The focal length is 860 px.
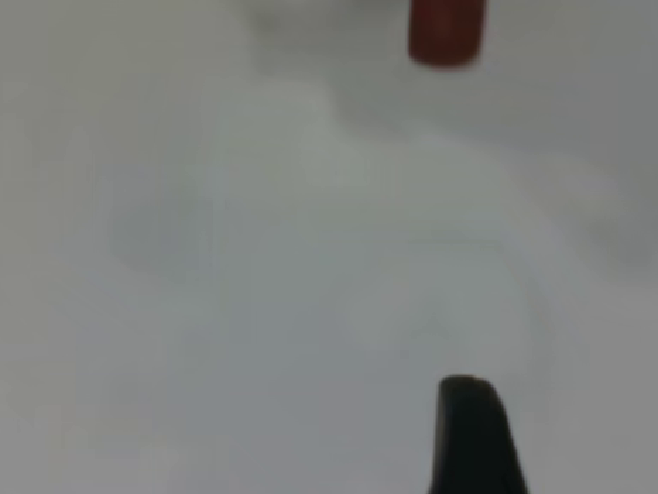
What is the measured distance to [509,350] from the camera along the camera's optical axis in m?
0.326

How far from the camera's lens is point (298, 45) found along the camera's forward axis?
275mm

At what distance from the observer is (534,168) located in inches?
11.20

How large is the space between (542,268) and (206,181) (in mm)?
122

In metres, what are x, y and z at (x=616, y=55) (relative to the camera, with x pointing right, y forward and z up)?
(0.086, 0.261, 0.057)

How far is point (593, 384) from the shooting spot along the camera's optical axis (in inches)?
12.90

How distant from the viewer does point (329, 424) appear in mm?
361

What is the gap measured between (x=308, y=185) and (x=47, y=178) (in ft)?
0.318

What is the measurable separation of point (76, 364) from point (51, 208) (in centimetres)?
7.6

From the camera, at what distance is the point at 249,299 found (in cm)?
33.2

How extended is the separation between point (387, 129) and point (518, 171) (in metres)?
0.046

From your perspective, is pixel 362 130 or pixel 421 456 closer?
pixel 362 130

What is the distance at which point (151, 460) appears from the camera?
15.37 inches

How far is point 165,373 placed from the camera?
360 millimetres

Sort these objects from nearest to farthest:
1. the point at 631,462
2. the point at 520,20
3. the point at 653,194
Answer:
the point at 520,20, the point at 653,194, the point at 631,462

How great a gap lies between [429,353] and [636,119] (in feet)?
0.383

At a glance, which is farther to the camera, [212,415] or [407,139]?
[212,415]

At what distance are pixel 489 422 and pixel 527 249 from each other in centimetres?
19.8

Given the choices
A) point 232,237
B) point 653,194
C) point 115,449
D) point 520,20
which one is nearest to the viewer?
point 520,20

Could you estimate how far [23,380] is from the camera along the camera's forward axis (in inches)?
14.76

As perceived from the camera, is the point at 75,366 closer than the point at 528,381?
No

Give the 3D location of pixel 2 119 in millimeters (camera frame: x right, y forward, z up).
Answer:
(-115, 306, 45)

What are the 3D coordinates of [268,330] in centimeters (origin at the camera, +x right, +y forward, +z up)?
(-2.4, 33.9, -3.3)
